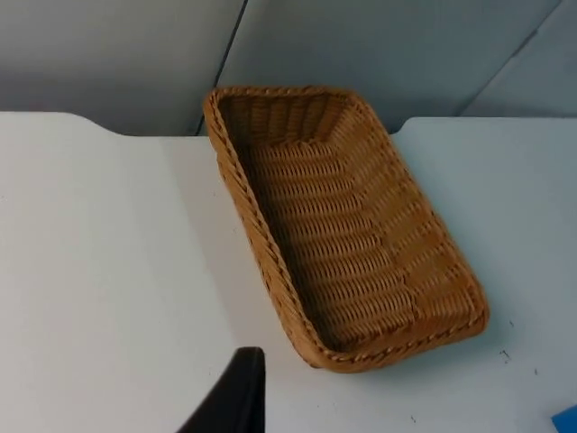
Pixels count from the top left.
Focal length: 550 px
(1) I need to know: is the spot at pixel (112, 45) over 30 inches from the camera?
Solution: No.
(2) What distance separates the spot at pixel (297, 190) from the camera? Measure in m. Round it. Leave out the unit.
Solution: 0.58
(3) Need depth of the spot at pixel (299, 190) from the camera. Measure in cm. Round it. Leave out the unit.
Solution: 58
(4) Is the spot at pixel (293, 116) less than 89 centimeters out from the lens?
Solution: Yes.
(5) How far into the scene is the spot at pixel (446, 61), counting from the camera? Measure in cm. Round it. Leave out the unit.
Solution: 72
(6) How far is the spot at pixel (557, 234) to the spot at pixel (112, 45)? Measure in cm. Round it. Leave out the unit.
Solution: 58
